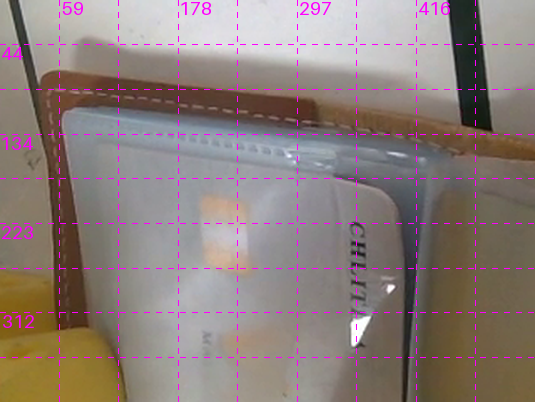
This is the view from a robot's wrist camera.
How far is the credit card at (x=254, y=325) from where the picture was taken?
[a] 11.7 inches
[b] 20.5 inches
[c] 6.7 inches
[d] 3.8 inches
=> d
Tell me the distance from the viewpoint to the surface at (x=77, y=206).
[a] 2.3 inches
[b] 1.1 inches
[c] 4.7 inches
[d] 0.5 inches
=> c
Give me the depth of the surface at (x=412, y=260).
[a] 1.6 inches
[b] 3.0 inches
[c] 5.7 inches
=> b
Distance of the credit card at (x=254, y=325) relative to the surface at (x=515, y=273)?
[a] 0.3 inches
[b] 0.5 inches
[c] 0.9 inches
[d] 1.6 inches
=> d
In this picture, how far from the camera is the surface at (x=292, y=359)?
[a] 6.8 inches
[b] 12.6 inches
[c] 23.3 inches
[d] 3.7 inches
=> d
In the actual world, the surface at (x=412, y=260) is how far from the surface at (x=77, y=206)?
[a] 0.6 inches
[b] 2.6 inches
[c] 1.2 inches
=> b
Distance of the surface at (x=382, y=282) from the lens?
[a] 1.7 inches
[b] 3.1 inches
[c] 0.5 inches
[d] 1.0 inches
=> b
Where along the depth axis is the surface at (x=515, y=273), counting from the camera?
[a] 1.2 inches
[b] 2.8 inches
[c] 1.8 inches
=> b
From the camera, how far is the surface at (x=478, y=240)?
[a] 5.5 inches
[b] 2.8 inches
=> b
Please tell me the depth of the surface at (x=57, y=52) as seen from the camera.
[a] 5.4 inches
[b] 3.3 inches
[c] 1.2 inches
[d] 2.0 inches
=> a
